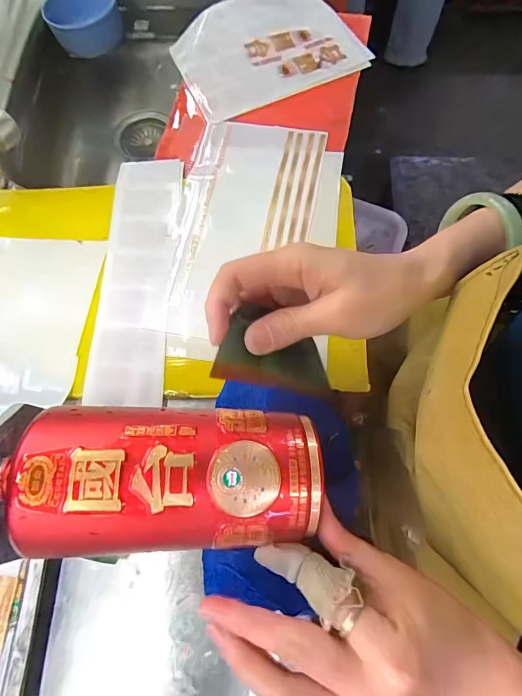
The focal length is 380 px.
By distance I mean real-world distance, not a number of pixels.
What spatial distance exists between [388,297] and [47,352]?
325 millimetres

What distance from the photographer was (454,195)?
3.809 feet

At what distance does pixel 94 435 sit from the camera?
0.221m

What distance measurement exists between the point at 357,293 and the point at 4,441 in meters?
0.238

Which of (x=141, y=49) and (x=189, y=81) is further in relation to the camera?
(x=141, y=49)

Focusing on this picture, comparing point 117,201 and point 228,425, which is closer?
point 228,425

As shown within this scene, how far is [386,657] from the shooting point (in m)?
0.187

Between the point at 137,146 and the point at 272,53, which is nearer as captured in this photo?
the point at 272,53

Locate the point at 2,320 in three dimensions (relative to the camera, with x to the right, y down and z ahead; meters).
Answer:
(-0.259, -0.028, 0.378)

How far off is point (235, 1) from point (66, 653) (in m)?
0.759

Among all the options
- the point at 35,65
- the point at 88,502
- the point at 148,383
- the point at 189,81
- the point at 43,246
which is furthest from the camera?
the point at 35,65

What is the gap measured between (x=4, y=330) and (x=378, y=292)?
35.9 cm

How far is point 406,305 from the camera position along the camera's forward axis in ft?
0.733

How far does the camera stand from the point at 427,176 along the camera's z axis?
45.40 inches

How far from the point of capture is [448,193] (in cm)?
114.5

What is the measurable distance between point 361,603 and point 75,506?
0.518 feet

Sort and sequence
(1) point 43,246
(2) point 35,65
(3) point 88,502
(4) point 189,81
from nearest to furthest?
(3) point 88,502 → (1) point 43,246 → (4) point 189,81 → (2) point 35,65

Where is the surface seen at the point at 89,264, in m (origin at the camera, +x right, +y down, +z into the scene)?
(-0.181, -0.089, 0.396)

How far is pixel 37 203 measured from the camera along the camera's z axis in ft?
1.373

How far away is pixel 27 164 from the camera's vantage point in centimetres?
70.8

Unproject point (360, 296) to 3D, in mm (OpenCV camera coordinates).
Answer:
(58, -30, 220)

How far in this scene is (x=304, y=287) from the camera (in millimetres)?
232

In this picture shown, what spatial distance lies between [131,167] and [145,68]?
34.5 cm
